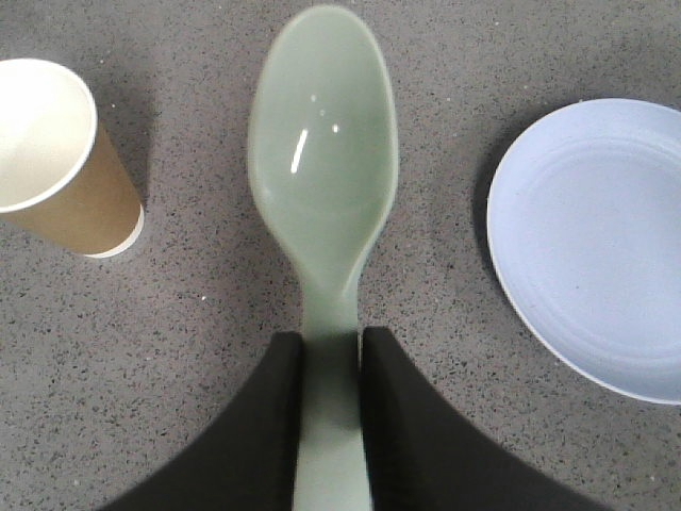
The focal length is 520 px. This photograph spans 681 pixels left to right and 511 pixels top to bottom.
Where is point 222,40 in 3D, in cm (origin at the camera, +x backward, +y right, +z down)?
(-45.5, -9.1, -16.8)

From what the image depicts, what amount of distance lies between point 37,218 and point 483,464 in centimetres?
27.3

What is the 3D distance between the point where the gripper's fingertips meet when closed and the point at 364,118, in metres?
0.065

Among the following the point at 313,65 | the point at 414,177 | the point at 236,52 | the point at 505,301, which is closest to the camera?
the point at 313,65

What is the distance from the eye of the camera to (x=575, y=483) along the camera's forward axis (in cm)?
34.3

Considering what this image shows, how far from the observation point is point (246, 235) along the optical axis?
15.46 inches

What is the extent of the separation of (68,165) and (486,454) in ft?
1.118

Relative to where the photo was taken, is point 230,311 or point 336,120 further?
point 230,311

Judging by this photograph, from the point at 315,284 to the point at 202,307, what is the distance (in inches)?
10.69

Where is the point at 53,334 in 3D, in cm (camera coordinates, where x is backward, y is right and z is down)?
(-36.3, -18.9, 6.9)

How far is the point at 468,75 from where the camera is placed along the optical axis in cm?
44.9

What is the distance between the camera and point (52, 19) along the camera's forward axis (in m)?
0.459

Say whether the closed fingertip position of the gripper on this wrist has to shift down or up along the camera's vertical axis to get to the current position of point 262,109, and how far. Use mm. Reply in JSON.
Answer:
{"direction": "up", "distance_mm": 63}

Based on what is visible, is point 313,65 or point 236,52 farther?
point 236,52

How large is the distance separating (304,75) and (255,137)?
2.2 cm

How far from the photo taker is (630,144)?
415 millimetres

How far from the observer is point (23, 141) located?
0.324 m

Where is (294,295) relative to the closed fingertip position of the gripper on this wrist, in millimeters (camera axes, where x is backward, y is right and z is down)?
(-258, -25, 14)

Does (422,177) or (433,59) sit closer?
(422,177)

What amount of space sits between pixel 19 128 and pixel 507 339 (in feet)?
1.139

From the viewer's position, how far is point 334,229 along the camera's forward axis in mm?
127

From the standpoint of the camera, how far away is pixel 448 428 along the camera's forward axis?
7.7 centimetres

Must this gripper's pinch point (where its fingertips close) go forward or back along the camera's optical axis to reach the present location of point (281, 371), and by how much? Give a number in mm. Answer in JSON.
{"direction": "back", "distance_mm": 26}

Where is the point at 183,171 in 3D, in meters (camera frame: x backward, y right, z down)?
(-0.410, -0.113, -0.049)

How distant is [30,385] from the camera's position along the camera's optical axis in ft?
1.153

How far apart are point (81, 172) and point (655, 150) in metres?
0.411

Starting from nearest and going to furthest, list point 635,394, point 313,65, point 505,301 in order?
point 313,65 → point 635,394 → point 505,301
